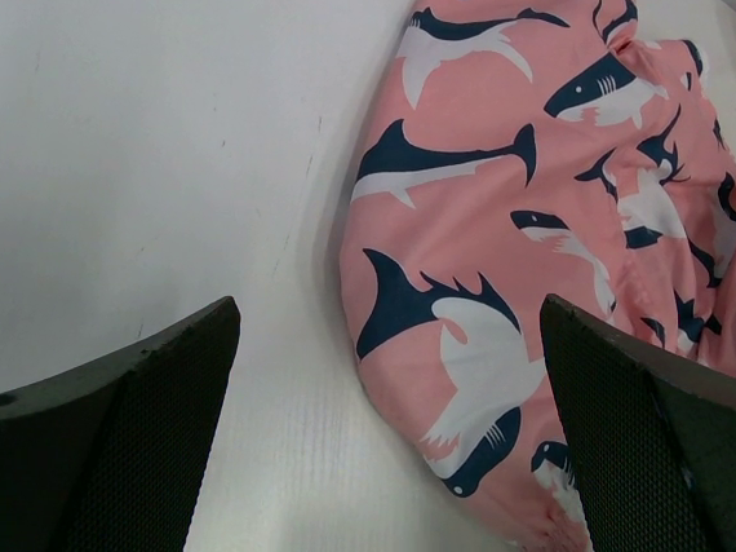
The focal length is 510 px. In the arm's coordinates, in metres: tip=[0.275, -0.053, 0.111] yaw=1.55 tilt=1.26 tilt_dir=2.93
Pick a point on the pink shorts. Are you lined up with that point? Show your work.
Pink shorts: at (544, 164)
Spot straight below the gripper: (283, 343)
Gap right in the picture ≈ 0.142 m
Gap up in the picture ≈ 0.110 m
Picture right, in the arm's axes = (cos(yaw), sin(yaw)) = (cos(1.55), sin(1.55)) = (0.021, 1.000)
Picture up, in the arm's axes = (-sin(yaw), cos(yaw)) = (-1.000, 0.021)
Move = gap right × picture right + gap up × picture up = 0.142 × (0.021, 1.000) + 0.110 × (-1.000, 0.021) = (-0.107, 0.144) m
New position = tip + move = (0.275, -0.053) + (-0.107, 0.144) = (0.168, 0.091) m
Distance to move = √((-0.107)² + 0.144²) = 0.179 m
Lined up (within 0.02 m)? 0.179 ≥ 0.02, so no
